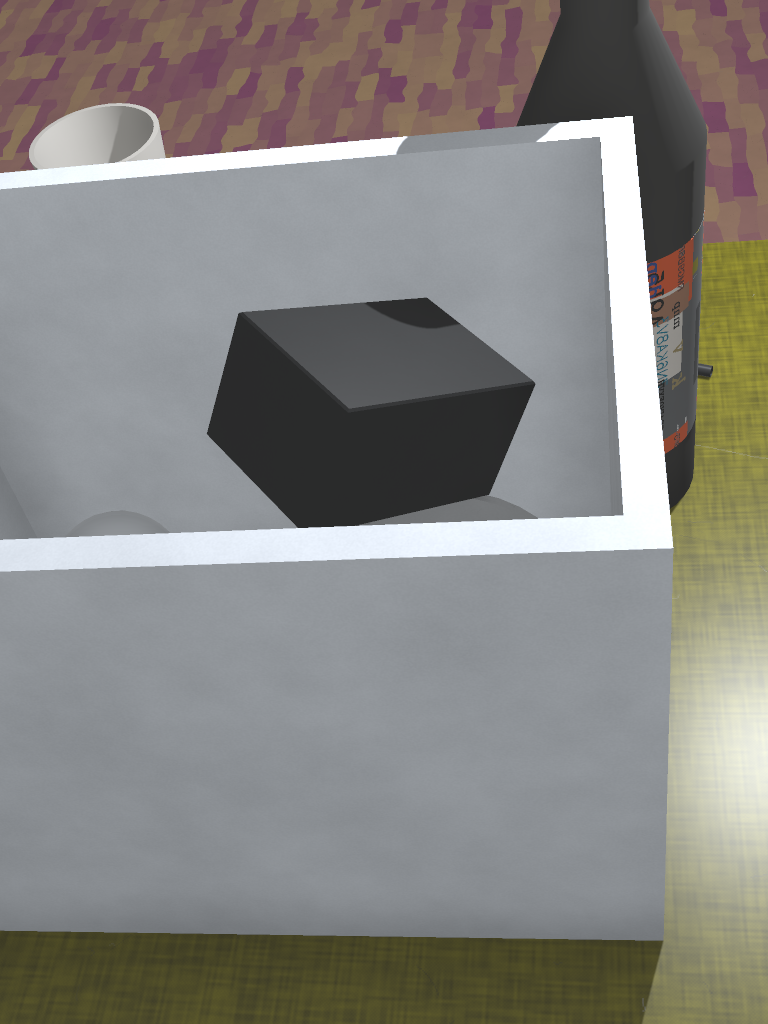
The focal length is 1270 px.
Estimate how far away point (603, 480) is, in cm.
56.0
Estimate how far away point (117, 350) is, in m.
0.527
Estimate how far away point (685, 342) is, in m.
0.541
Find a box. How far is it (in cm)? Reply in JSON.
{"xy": [365, 409], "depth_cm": 38.3}
